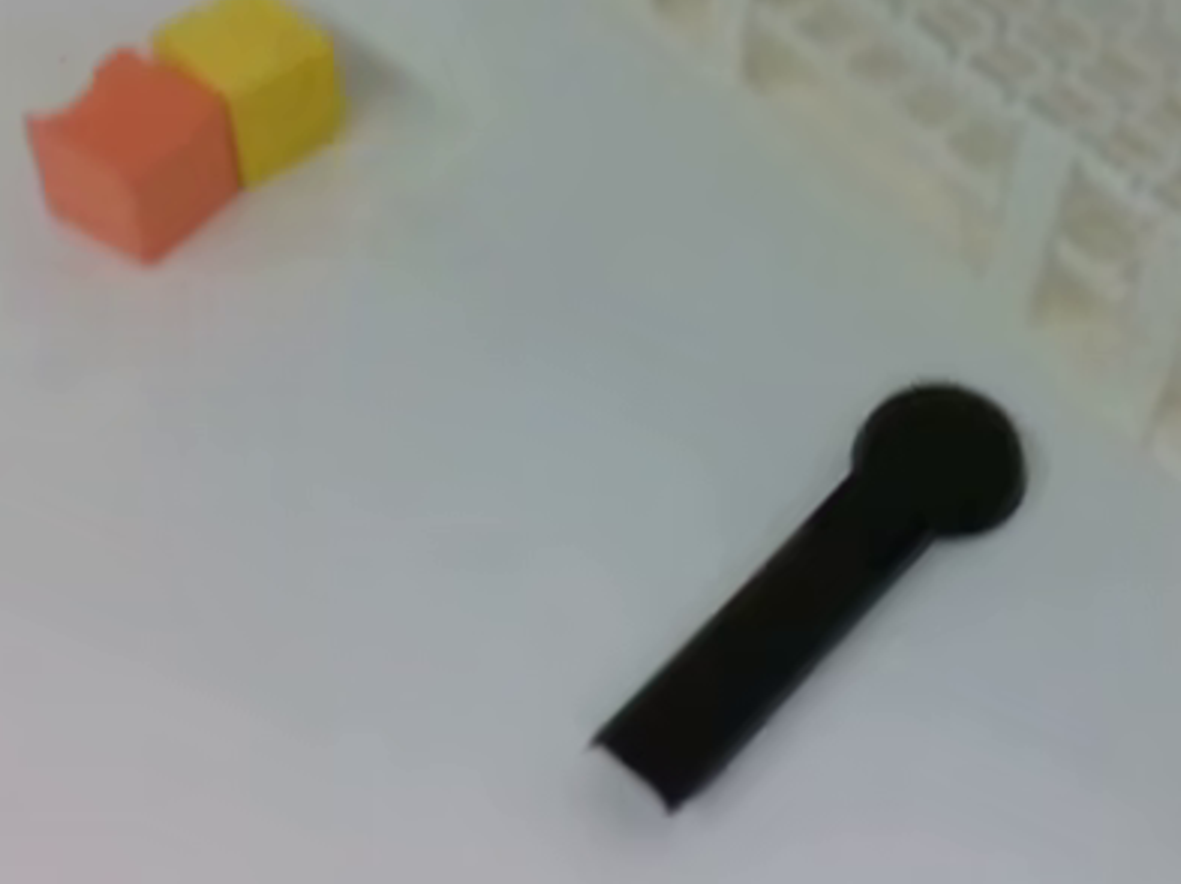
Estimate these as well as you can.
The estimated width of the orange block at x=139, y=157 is 5.1 cm.
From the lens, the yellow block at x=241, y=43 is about 48.6 cm away.
